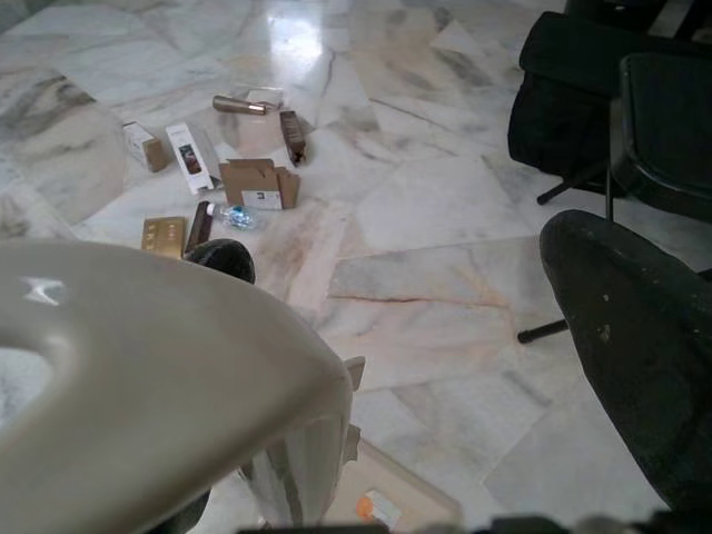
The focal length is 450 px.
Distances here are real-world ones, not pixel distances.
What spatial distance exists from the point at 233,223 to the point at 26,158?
2.056ft

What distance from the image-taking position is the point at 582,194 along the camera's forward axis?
3.583ft

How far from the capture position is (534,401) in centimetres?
77.0

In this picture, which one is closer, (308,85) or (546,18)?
(546,18)

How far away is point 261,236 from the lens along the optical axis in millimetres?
1006

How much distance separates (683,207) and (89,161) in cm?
125.8

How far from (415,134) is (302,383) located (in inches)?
48.70

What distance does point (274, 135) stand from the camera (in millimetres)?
1228

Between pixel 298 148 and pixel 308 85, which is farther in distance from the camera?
pixel 308 85

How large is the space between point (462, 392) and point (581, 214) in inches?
28.84

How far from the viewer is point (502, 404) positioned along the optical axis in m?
0.766

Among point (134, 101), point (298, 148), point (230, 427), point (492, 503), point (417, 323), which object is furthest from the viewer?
point (134, 101)

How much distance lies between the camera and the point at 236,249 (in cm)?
10.1

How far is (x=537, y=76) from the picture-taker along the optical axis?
3.384ft

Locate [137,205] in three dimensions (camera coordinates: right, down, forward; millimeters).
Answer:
(-521, -131, 1059)

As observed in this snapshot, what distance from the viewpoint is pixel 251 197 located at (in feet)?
3.359

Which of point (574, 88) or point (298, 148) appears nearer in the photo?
point (574, 88)

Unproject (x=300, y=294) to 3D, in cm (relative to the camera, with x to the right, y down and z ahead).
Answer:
(-11.6, 6.7, 90.8)

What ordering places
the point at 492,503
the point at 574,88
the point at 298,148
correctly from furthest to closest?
the point at 298,148 → the point at 574,88 → the point at 492,503

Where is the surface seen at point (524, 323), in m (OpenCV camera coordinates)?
(0.315, 0.119, 0.863)

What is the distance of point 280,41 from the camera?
1541 mm

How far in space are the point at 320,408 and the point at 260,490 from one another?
0.019m

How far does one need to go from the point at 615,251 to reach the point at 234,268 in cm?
7.3
